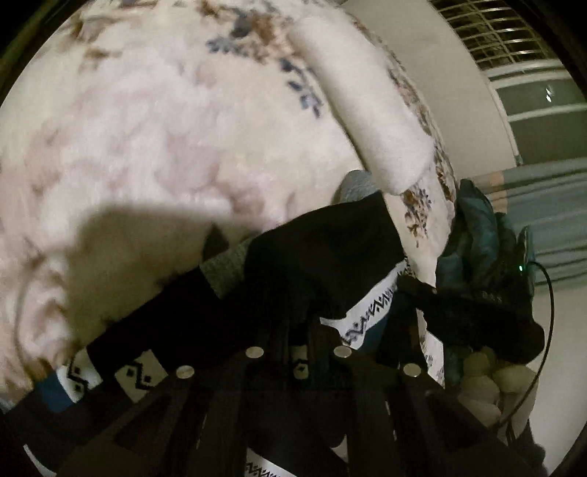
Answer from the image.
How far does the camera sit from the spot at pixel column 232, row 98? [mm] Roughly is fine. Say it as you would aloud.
One hundred thirty-five millimetres.
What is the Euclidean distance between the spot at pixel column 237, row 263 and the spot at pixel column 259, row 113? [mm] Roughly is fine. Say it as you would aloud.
One hundred seventeen millimetres.
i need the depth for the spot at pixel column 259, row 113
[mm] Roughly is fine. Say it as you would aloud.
One hundred fifty-two millimetres.
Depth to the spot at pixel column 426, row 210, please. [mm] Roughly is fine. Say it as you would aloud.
Three hundred seventy-one millimetres.
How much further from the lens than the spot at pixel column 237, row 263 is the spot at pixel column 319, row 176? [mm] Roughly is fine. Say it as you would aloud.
Sixty-one millimetres.
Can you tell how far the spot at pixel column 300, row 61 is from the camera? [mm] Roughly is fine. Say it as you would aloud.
One hundred ninety-three millimetres.
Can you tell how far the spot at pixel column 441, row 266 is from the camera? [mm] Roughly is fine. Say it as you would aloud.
Three hundred ninety-five millimetres.
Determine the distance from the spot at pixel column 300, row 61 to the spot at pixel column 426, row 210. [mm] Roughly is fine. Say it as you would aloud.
Three hundred thirty-four millimetres.
